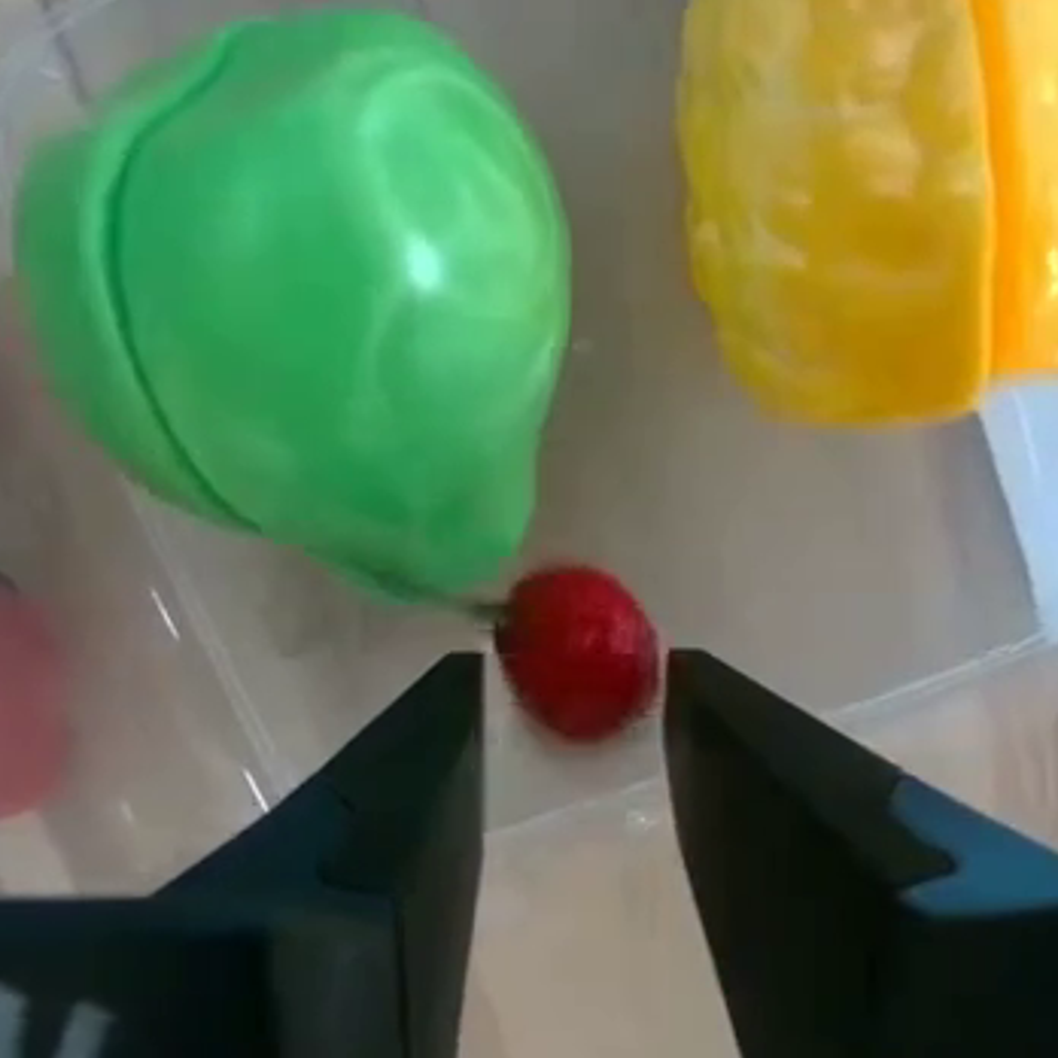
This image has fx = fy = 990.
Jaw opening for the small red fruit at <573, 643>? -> Just about 18 mm.
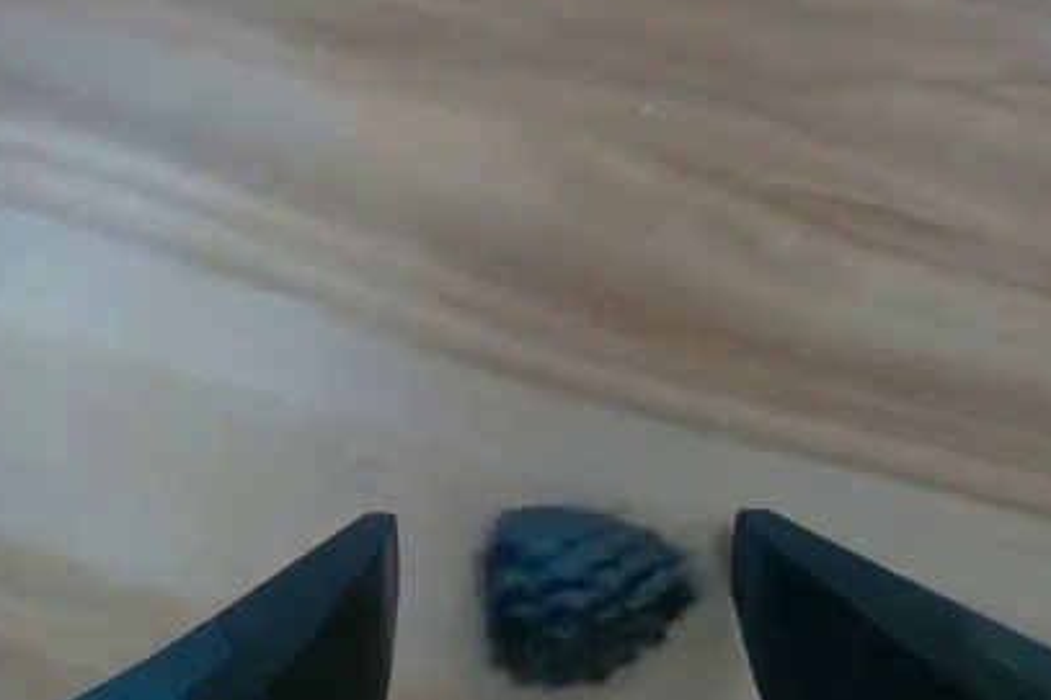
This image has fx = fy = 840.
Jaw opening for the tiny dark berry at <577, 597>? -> Just about 28 mm.
